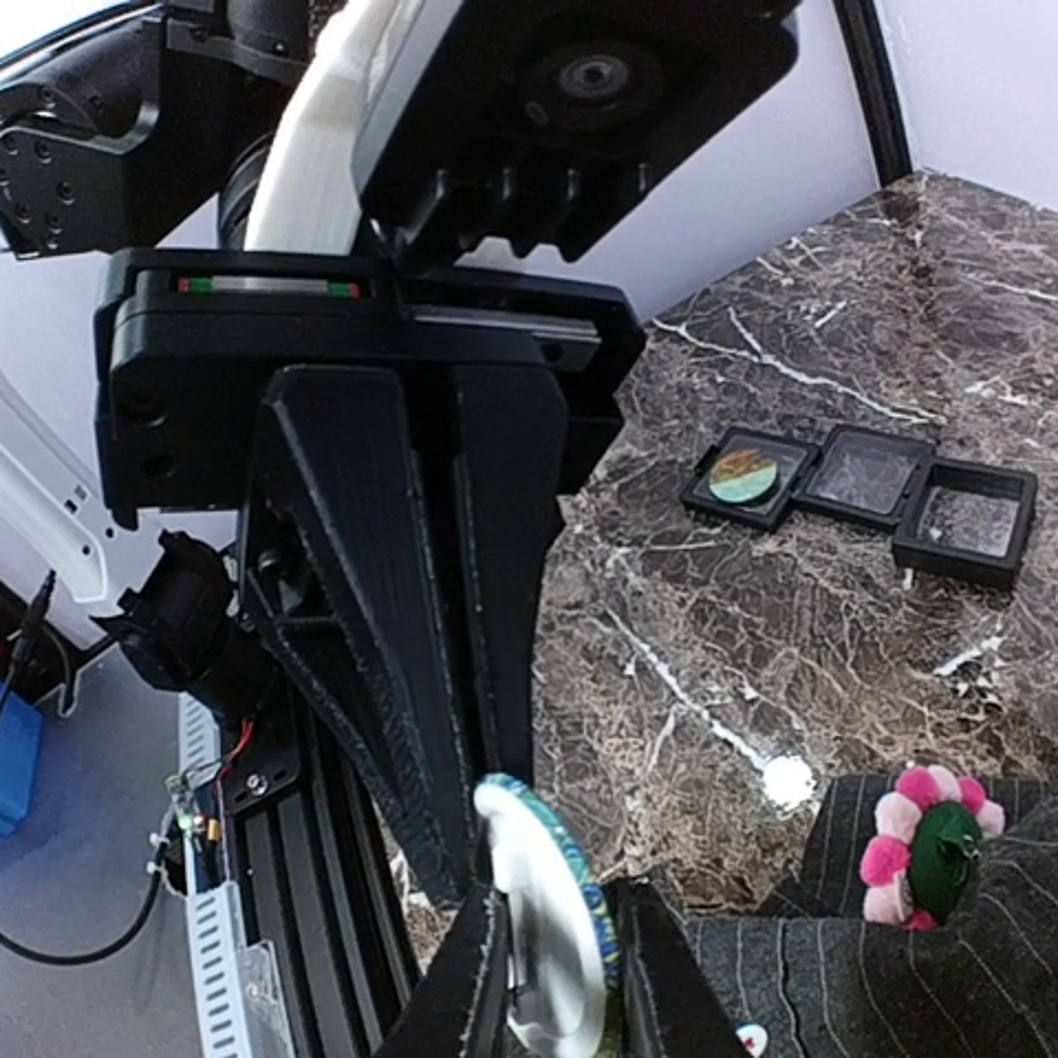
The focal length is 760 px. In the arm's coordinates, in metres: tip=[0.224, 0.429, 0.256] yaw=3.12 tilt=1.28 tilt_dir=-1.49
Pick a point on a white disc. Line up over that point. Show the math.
White disc: pixel (543, 904)
Going straight down, the gripper lands at: (566, 912)
Error right in the picture ~ 0.002 m
Error up in the picture ~ -0.003 m
Picture right, in the arm's axes = (cos(yaw), sin(yaw)) = (cos(3.12), sin(3.12)) = (-1.000, 0.022)
Picture up, in the arm's axes = (-sin(yaw), cos(yaw)) = (-0.022, -1.000)
Move = error right * picture right + error up * picture up = 0.002 * (-1.000, 0.022) + (-0.003) * (-0.022, -1.000) = (-0.002, 0.003) m
New position = tip + move = (0.224, 0.429) + (-0.002, 0.003) = (0.222, 0.432) m
Length of the move = sqrt((-0.002)**2 + 0.003**2) = 0.004 m
Lined up to begin with (within 0.02 m)? 0.004 < 0.02, so yes
